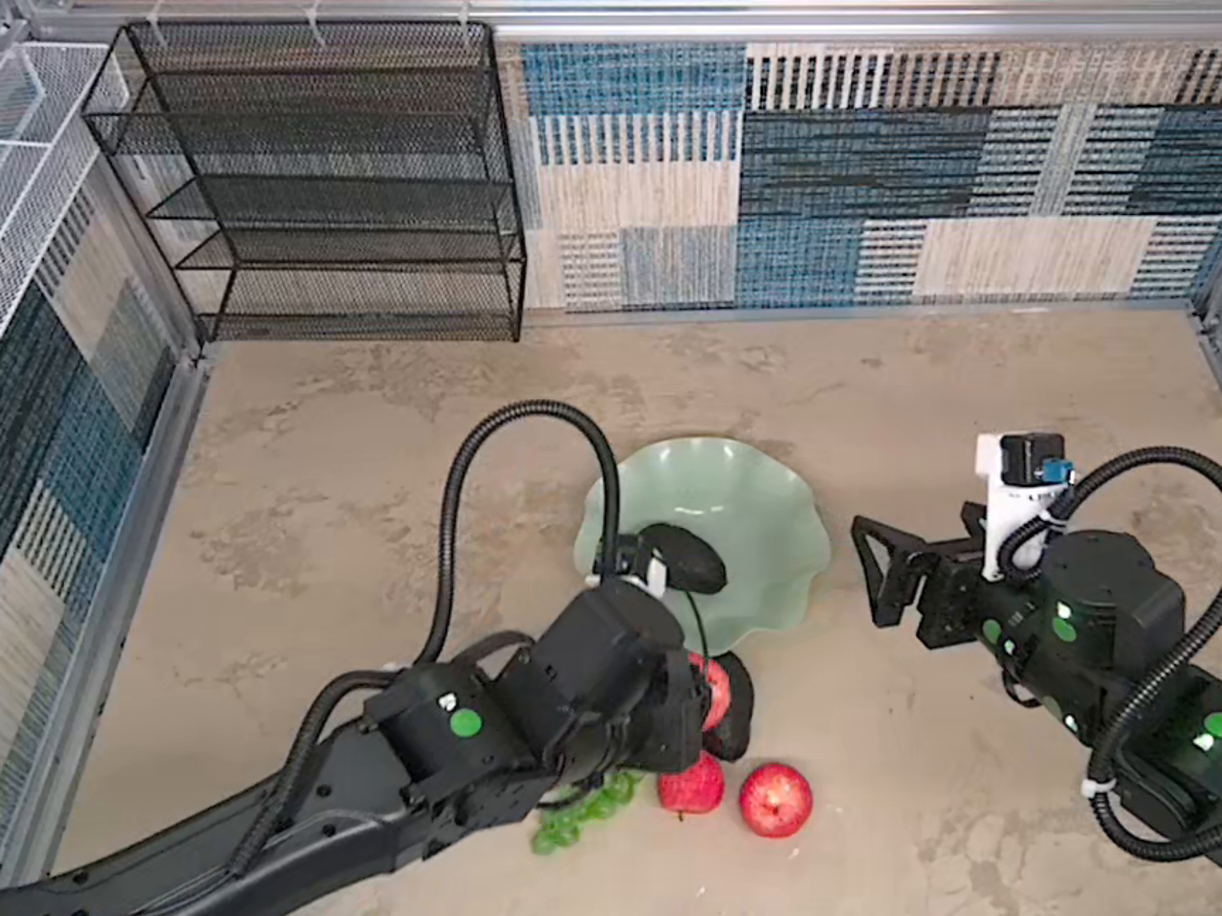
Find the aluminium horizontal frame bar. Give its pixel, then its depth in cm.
(895, 12), 96.8 cm
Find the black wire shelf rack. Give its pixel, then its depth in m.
(305, 181), 1.130 m
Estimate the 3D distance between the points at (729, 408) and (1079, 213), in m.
0.443
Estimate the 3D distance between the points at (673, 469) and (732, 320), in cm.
27.9
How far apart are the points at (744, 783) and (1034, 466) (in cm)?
37.4
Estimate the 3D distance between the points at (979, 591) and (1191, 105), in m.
0.670
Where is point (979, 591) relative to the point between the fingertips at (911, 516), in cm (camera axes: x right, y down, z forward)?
2.0, 3.9, -9.7
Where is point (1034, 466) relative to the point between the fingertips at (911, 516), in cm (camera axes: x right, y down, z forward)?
4.5, -4.1, -12.7
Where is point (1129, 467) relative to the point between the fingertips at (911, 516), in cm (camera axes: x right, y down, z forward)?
9.3, -4.1, -14.7
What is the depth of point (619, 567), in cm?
68.6
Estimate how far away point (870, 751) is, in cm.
91.3
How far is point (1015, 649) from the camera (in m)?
0.645
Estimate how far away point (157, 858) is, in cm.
45.8
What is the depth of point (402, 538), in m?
1.053
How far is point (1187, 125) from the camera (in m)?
1.095
